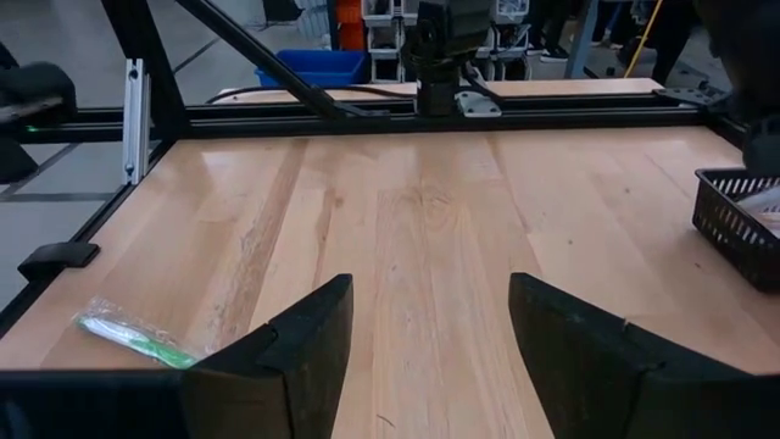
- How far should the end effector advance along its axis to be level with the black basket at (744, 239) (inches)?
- Estimated 7.5 in.
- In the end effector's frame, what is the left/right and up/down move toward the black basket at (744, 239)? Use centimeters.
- It's 26.9 cm right and 6.7 cm down in the gripper's frame.
